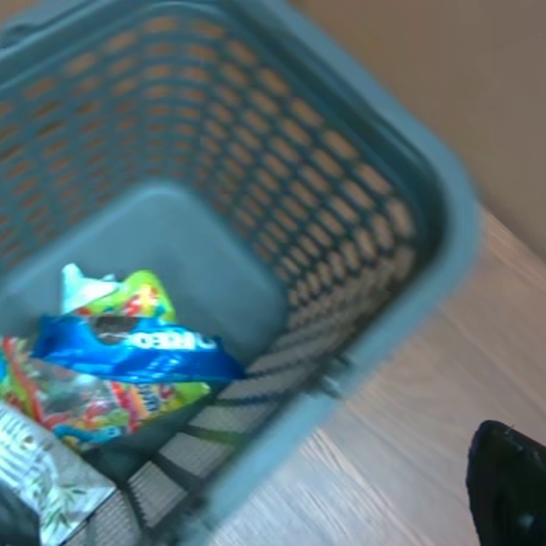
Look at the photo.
Give me the range from the camera to the basket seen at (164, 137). (in mm) Leave out the unit.
488
Am I to the right of the blue packet, meaning I should slide left? Answer yes or no.
yes
The gripper must shift which way to line up with the white printed wrapper seen at (9, 446), left or right?
left
Relative to the hand, does the basket fall on the left or right?
left
How far forward until the jaws are level with the blue packet (mm)? Leave out the unit.
276
